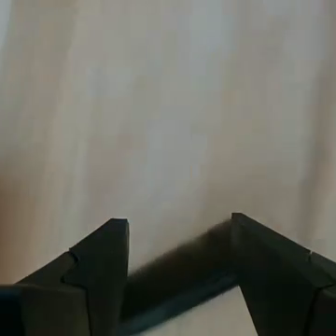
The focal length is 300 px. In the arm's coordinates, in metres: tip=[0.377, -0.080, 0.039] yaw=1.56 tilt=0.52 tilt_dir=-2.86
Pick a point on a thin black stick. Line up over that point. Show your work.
Thin black stick: at (176, 275)
Where the gripper would land: (185, 221)
Gap right in the image ≈ -0.006 m
Gap up in the image ≈ -0.027 m
Image right, in the arm's axes = (cos(yaw), sin(yaw)) = (cos(1.56), sin(1.56)) = (0.011, 1.000)
Image up, in the arm's axes = (-sin(yaw), cos(yaw)) = (-1.000, 0.011)
Move = gap right × image right + gap up × image up = -0.006 × (0.011, 1.000) + (-0.027) × (-1.000, 0.011) = (0.027, -0.006) m
Target = tip + move = (0.377, -0.080) + (0.027, -0.006) = (0.404, -0.086) m
Distance to move = √(0.027² + (-0.006)²) = 0.028 m
Lined up before the move (within 0.02 m)? 0.028 ≥ 0.02, so no
